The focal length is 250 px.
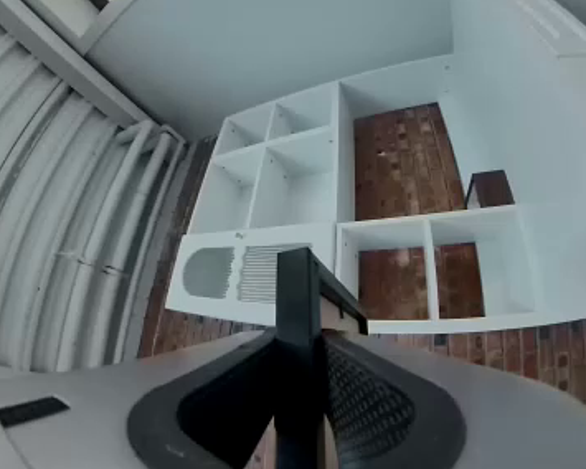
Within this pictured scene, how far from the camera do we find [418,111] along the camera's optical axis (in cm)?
106.6

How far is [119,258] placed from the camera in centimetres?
124.8

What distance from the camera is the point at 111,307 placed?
3.848ft

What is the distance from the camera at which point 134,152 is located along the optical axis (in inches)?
52.52

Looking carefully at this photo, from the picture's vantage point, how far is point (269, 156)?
3.357 ft

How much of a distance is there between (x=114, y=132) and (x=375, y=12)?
6.161 ft

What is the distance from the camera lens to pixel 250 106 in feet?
4.796

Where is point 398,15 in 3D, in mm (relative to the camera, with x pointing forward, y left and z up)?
(809, -470, 966)

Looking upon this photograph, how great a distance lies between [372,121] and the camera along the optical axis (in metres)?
1.177

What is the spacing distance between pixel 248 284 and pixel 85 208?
1426mm

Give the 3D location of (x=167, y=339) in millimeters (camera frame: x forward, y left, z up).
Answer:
(1247, 674, -576)

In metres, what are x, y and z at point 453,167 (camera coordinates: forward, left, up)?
(0.910, -0.674, 0.270)

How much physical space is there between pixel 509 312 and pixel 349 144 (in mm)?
842

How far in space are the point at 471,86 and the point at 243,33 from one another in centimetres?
107.5

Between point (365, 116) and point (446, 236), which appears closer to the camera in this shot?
point (446, 236)

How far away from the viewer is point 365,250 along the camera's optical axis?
876 millimetres

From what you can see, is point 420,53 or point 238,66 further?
point 238,66

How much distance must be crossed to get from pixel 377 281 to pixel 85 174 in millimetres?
1857

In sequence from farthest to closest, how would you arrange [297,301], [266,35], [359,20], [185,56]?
[185,56]
[266,35]
[359,20]
[297,301]

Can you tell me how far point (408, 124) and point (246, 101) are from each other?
980 millimetres

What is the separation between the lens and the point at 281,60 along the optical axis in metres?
1.131

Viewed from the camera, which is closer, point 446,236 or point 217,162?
point 446,236

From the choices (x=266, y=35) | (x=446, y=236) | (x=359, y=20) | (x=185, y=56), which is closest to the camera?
(x=446, y=236)
